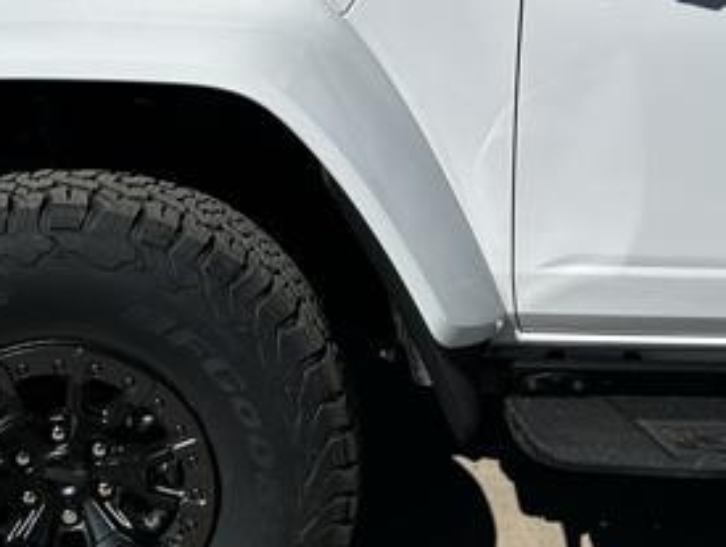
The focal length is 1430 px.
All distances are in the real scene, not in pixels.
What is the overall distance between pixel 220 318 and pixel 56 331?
0.26 metres

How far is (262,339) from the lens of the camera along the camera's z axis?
2.28 meters

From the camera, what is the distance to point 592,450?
242 cm

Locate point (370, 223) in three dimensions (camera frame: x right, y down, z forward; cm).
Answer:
(1, -8, 226)

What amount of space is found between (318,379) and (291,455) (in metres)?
0.14

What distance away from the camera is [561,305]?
2.43 m

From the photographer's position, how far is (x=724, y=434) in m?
2.49

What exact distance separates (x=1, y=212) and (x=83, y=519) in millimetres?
558

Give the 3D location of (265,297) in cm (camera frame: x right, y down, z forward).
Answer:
(-16, 4, 228)

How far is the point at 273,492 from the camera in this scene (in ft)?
7.81

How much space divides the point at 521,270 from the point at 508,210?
0.11m

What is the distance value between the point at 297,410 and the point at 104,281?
38 centimetres

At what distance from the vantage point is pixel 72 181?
7.58 feet

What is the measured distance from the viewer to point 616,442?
244cm

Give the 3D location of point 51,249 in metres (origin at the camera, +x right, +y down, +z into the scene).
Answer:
(-0.49, -0.04, 2.22)

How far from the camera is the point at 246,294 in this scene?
2272mm

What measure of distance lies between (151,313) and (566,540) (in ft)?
4.55

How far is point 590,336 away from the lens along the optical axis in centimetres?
249
